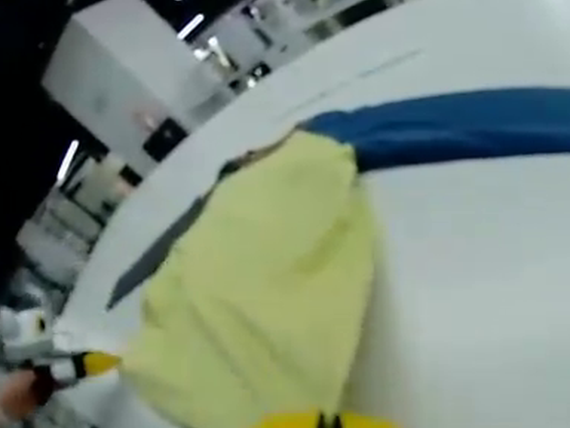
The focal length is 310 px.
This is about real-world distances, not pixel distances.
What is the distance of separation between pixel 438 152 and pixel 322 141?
0.14 meters

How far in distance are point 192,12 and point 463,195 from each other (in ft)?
20.25

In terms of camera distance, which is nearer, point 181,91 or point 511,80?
point 511,80

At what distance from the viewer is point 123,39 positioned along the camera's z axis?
249.4 cm

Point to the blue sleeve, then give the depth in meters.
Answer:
(502, 127), 0.201 meters

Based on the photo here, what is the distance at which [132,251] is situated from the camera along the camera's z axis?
73.2 centimetres

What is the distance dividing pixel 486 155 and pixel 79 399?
802 millimetres

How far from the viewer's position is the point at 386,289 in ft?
0.59

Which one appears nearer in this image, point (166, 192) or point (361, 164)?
point (361, 164)

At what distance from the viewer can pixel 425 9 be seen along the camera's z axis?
1.996 ft

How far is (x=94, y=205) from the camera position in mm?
5131

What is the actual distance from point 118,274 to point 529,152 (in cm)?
84.9

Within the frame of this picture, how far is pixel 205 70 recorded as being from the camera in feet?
8.59

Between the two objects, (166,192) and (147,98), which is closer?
(166,192)

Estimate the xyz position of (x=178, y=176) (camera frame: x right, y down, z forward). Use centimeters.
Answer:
(-31.6, -11.9, 88.9)

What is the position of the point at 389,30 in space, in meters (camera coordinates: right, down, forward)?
(0.226, -0.444, 0.614)

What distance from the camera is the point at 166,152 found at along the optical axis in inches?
105.20

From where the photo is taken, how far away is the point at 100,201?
198.62 inches
